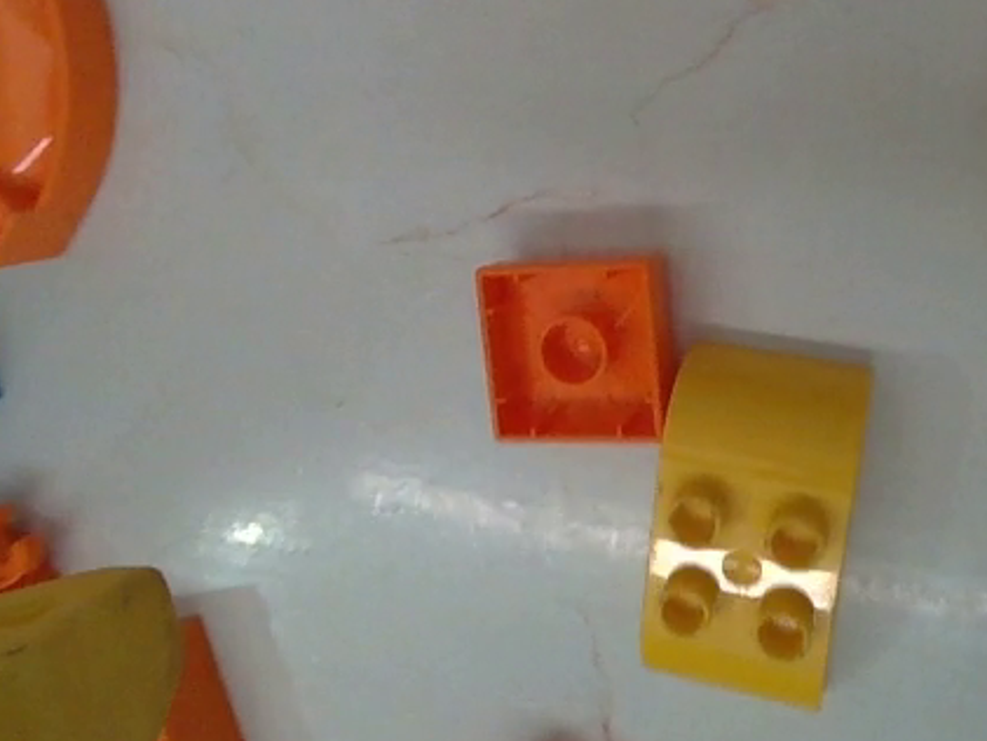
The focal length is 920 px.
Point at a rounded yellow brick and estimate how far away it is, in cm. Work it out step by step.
Pixel: (751, 526)
Edges: (723, 685), (778, 349)
Span in the image = √((778 − 723)² + (685 − 349)²) = 340 px
Real span ≈ 5.7 cm
Distance = focal length × real span / span in the image = 920 × 5.7 / 340 = 15.4 cm
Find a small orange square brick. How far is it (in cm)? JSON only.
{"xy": [570, 343], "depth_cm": 16.2}
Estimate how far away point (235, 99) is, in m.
0.184
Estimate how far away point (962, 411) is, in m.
0.154
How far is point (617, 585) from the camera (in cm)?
17.8
